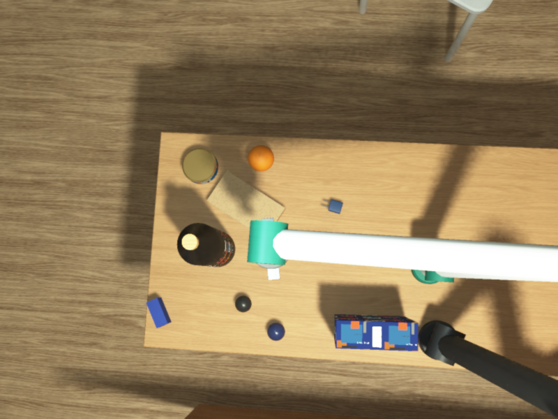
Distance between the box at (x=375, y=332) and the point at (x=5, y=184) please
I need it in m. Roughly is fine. 1.8
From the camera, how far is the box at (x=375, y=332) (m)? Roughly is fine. 1.2
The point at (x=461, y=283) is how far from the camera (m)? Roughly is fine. 1.4
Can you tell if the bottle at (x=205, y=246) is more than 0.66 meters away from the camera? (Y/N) Y
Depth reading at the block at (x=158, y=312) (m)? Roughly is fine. 1.4
